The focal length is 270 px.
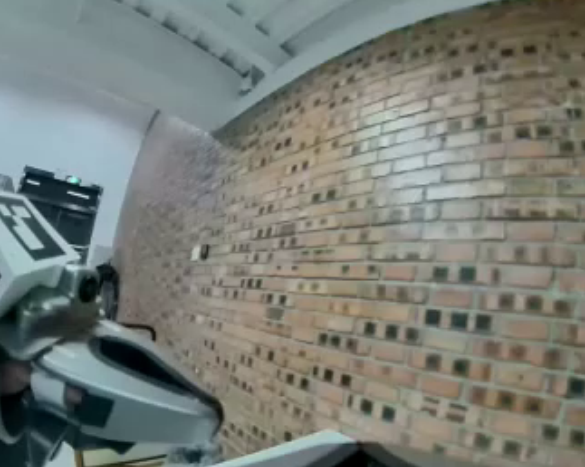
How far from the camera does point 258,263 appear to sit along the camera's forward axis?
133.2 cm

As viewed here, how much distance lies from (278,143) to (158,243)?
1984mm

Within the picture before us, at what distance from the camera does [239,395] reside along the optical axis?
115.6cm

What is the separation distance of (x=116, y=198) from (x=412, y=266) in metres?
6.165

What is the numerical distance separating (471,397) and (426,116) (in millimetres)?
902

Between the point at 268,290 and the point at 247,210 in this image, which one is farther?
the point at 247,210

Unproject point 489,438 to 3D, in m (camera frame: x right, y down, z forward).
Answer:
(0.450, 0.463, 0.400)

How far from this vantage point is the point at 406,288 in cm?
72.1

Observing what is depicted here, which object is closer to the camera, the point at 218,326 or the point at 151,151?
the point at 218,326

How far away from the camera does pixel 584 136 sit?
47.7cm

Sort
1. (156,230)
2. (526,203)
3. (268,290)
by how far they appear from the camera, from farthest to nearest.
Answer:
(156,230), (268,290), (526,203)

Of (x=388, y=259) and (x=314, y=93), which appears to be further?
(x=314, y=93)

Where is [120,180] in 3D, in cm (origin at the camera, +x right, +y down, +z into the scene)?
(-344.0, -119.0, 545.9)

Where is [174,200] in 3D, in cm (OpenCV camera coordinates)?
(-118.7, -36.6, 285.6)

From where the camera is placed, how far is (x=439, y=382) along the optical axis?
55.0 cm

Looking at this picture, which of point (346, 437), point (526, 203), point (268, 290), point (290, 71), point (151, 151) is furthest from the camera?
point (151, 151)

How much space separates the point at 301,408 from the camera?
0.861m

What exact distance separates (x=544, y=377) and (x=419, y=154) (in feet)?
2.460

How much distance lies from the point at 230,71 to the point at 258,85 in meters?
0.402

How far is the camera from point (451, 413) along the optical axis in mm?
494

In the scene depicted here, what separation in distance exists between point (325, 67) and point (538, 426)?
1814 mm

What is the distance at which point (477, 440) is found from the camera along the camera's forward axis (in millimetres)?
419

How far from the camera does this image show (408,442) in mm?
541
